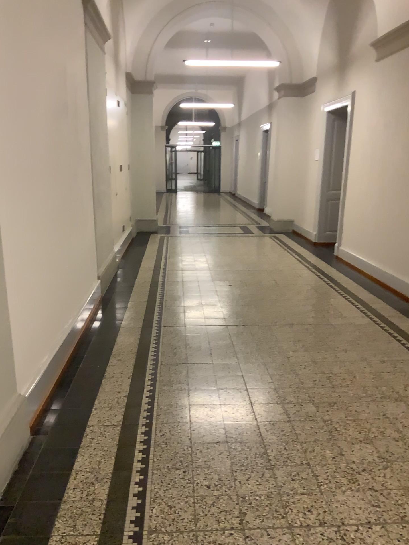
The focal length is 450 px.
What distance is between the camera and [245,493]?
6.98ft

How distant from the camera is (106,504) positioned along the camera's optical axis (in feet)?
6.68

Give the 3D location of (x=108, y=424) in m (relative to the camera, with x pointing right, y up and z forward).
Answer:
(-0.56, -0.89, 2.64)

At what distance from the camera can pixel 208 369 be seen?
3.38 metres

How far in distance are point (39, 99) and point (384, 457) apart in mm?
2874

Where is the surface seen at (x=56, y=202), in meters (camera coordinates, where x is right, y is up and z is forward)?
(-1.07, 0.51, 3.27)

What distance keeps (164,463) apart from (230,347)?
1.54 m

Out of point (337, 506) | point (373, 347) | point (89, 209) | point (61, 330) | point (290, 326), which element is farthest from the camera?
point (89, 209)

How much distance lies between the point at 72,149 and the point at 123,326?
5.34ft

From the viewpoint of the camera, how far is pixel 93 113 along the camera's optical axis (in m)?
4.78

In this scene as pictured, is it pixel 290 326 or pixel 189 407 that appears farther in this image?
pixel 290 326

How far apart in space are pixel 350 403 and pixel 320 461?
0.66m

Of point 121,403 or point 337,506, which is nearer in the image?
point 337,506

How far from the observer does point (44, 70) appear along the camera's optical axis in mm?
2913

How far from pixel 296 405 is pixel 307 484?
72 cm

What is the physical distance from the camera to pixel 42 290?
287 cm

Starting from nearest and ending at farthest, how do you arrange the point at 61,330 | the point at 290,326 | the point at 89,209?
the point at 61,330 < the point at 290,326 < the point at 89,209

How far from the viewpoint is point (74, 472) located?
224 centimetres

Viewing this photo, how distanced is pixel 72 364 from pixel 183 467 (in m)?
1.46

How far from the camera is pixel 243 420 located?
8.89 ft

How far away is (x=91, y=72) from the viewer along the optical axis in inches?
180

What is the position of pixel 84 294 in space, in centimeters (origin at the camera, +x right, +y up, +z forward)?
(-115, -21, 434)
